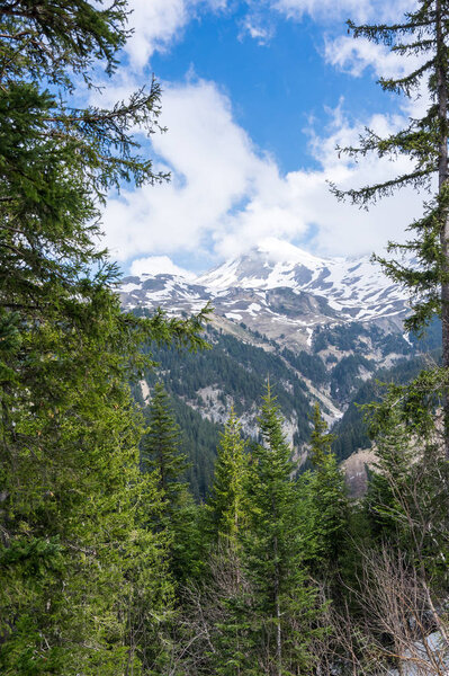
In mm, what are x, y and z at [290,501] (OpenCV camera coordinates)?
(2191, 5403, 11789)

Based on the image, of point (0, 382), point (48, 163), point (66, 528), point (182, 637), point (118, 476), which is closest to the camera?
point (48, 163)

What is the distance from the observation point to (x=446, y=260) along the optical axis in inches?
285

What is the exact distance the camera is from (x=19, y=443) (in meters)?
4.19

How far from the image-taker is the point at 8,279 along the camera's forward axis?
13.6 feet

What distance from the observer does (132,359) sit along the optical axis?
4.97 meters

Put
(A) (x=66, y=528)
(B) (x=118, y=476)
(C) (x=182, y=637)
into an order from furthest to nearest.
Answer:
(C) (x=182, y=637) > (B) (x=118, y=476) > (A) (x=66, y=528)

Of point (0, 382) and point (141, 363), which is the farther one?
point (141, 363)

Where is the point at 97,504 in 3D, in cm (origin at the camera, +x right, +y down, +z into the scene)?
(-320, 417, 898)

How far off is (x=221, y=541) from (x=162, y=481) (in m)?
5.16

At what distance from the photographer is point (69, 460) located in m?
4.40

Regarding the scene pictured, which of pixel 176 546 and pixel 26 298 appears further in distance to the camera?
pixel 176 546

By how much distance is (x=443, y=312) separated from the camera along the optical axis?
7684 mm

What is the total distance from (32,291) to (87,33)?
3.05 metres

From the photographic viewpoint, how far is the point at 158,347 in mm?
4836

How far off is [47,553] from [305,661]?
10.3 m

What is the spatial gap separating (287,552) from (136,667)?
16.6 ft

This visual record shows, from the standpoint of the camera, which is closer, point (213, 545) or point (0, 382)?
point (0, 382)

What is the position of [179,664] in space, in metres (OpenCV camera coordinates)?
(-1.39, 10.03, 11.00)

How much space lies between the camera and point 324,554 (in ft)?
68.1

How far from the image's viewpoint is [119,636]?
1000 centimetres

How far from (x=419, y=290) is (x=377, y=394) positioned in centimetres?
252

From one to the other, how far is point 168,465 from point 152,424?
2.48m
